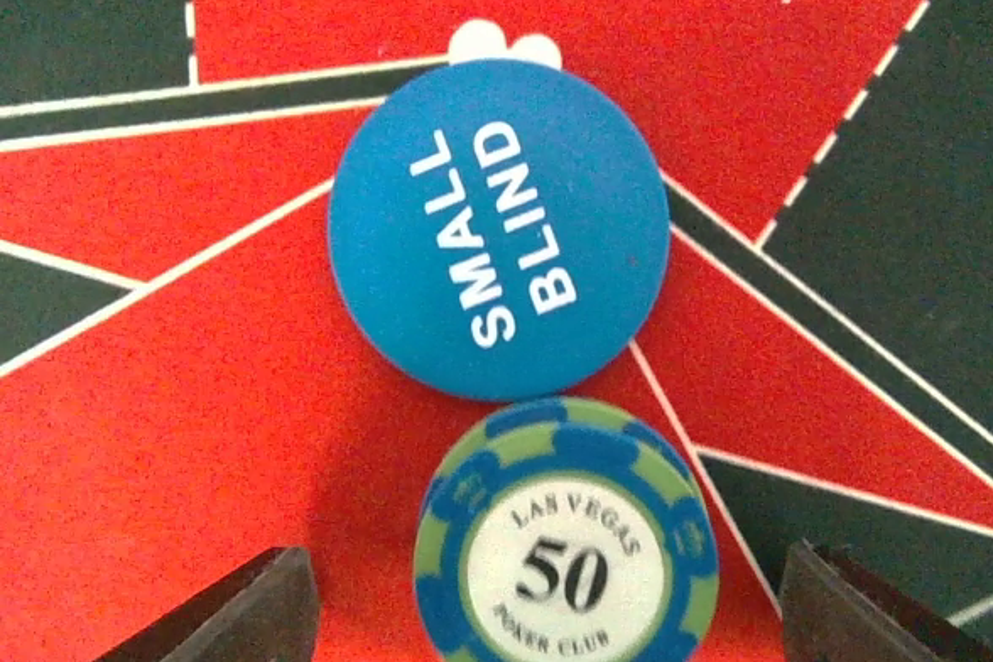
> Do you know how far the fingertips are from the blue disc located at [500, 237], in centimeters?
5.0 centimeters
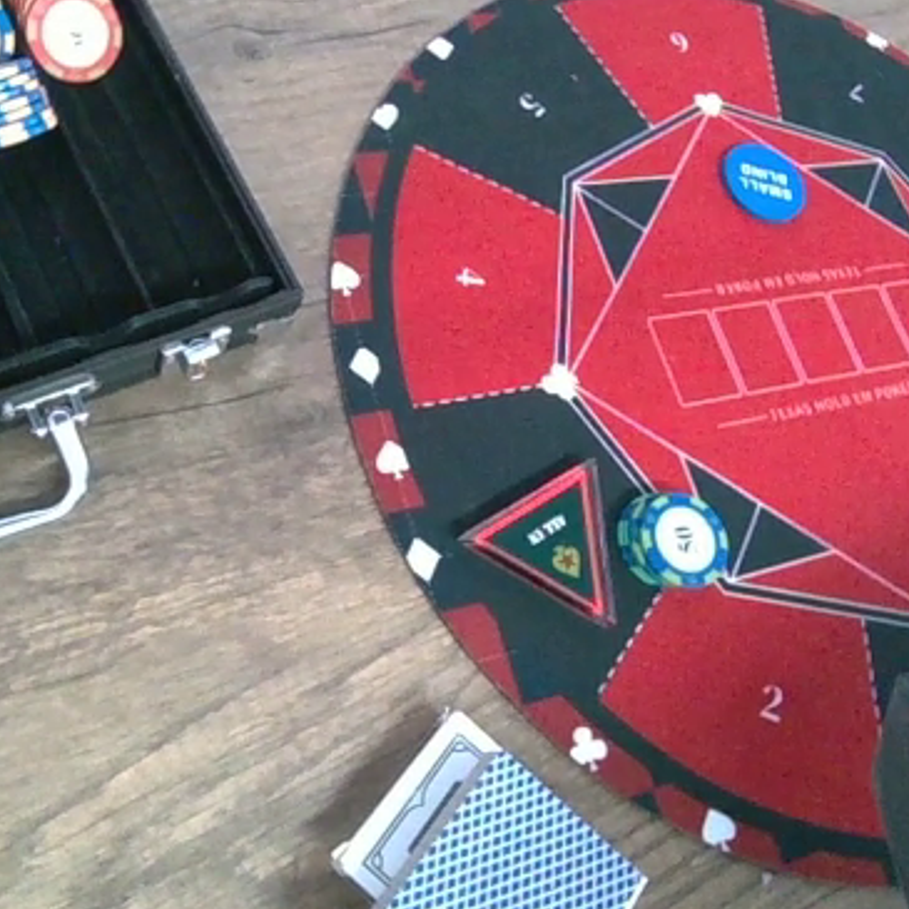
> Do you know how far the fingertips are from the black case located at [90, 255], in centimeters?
32.9 centimeters
